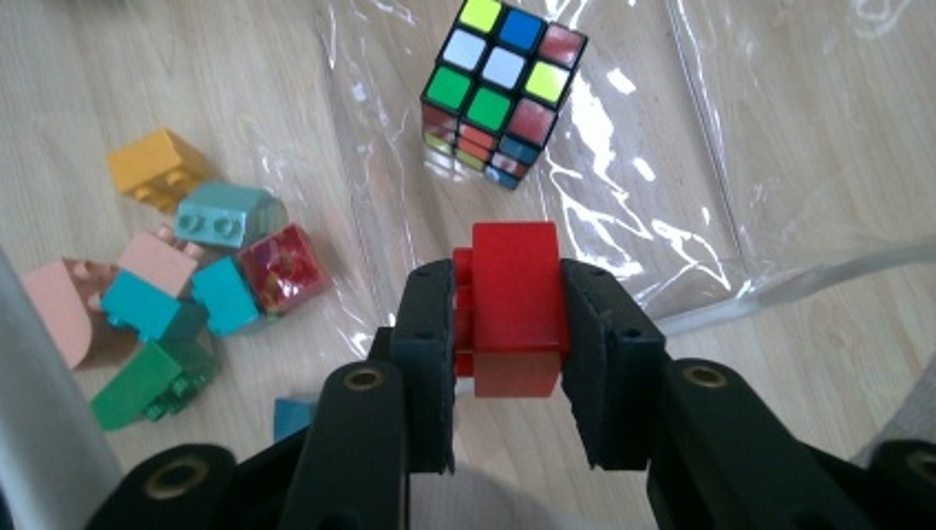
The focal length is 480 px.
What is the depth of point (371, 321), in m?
0.24
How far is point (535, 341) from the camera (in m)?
0.10
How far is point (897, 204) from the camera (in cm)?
26.5
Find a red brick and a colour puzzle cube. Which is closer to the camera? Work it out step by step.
Red brick: pixel (511, 310), depth ≈ 9.9 cm
Colour puzzle cube: pixel (504, 87), depth ≈ 20.0 cm
Compare the depths: 9.9 < 20.0
Closer to the camera: red brick
